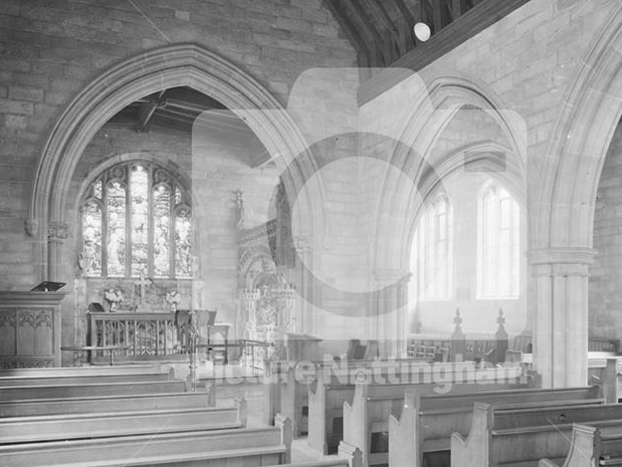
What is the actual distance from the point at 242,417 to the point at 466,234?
11.0m

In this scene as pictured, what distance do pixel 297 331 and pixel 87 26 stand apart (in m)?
5.84

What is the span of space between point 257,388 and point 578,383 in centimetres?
464

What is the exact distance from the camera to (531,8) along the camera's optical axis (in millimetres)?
7576

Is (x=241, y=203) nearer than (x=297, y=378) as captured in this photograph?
No

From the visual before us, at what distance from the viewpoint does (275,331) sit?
53.0 feet

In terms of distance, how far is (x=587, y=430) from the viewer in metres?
3.45

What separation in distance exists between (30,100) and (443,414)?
7.54 m

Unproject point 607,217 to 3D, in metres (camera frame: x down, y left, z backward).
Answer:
(-0.25, -4.60, -10.84)

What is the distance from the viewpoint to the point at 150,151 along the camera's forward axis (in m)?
16.0

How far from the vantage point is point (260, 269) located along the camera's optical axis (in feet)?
54.5

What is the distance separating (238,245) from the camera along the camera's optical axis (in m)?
16.7

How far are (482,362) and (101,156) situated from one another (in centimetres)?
977

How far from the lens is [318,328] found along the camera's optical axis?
11344mm

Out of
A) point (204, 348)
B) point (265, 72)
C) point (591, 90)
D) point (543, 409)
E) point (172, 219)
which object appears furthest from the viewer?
point (172, 219)

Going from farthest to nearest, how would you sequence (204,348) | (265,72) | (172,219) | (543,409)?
(172,219) > (204,348) > (265,72) > (543,409)

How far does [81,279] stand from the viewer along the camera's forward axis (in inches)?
602

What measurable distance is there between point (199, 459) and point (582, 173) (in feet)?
17.0

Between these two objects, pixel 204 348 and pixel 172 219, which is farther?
pixel 172 219

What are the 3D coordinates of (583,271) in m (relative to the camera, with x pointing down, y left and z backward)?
(0.39, -2.82, -7.23)

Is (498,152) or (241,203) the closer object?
(498,152)

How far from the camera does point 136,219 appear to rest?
15973 millimetres

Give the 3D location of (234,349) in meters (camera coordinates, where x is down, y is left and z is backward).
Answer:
(2.40, 1.58, -15.04)
